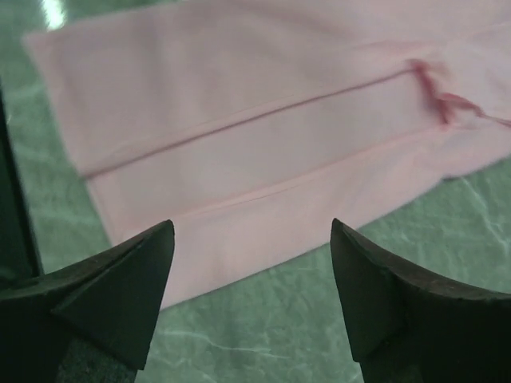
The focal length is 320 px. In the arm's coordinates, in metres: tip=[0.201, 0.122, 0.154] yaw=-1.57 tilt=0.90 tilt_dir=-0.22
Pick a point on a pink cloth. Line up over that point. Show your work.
Pink cloth: pixel (247, 121)
Spot straight below the gripper: (216, 209)
Offset right in the image ~ 0.031 m
Offset up in the image ~ 0.084 m
Image right, in the arm's axes = (cos(yaw), sin(yaw)) = (cos(-1.57), sin(-1.57)) = (0.001, -1.000)
Image up, in the arm's axes = (-sin(yaw), cos(yaw)) = (1.000, 0.001)
Move = offset right * image right + offset up * image up = 0.031 * (0.001, -1.000) + 0.084 * (1.000, 0.001) = (0.084, -0.031) m
New position = tip + move = (0.201, 0.122) + (0.084, -0.031) = (0.285, 0.091) m
Length of the move = sqrt(0.084**2 + (-0.031)**2) = 0.090 m
Already lined up (within 0.02 m)? 0.090 >= 0.02, so no
